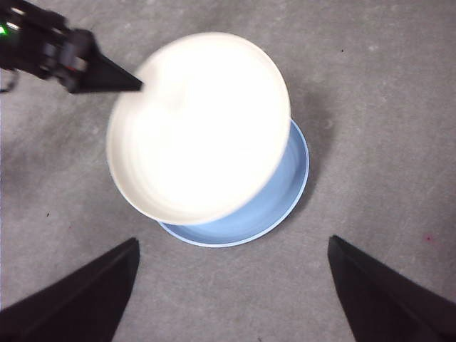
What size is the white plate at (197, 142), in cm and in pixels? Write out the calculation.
True size ~ 19.8 cm
Edges: (141, 212), (258, 48)
Size in pixels = sqrt((258 - 141)**2 + (212 - 48)**2) = 201 px
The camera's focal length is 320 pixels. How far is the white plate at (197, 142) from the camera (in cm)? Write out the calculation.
Depth = focal length * true size / size in pixels = 320 * 19.8 / 201 = 31.5 cm
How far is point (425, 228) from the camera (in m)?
0.326
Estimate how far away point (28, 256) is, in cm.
40.5
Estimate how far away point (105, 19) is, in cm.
61.7
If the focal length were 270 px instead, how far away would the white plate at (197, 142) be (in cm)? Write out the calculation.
Depth = focal length * true size / size in pixels = 270 * 19.8 / 201 = 26.6 cm
